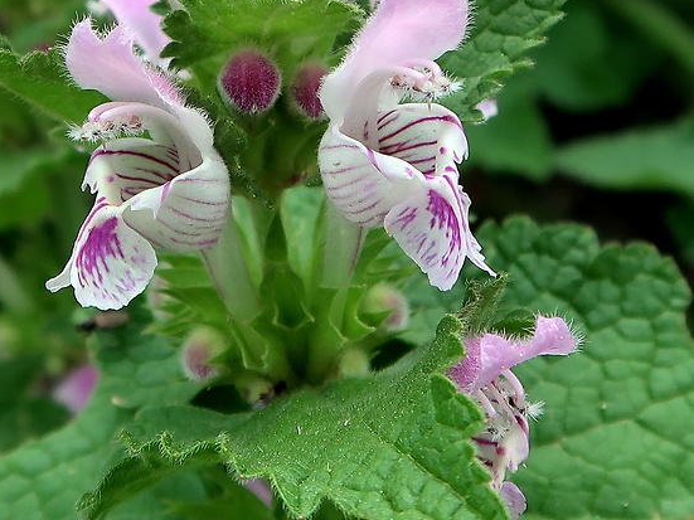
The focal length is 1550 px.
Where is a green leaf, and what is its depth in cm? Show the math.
Location: (255, 25)
Edges: (169, 33), (358, 15)
Size in the image = sqrt((358 - 169)^2 + (33 - 15)^2) = 190 px
Physical size ≈ 1.2 cm
Distance from the camera = focal length * physical size / size in the image = 1550 * 1.2 / 190 = 9.8 cm
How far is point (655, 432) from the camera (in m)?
0.118
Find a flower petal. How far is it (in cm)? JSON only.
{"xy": [399, 33], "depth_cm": 9.7}
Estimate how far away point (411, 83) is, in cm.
9.9
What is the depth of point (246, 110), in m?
0.102
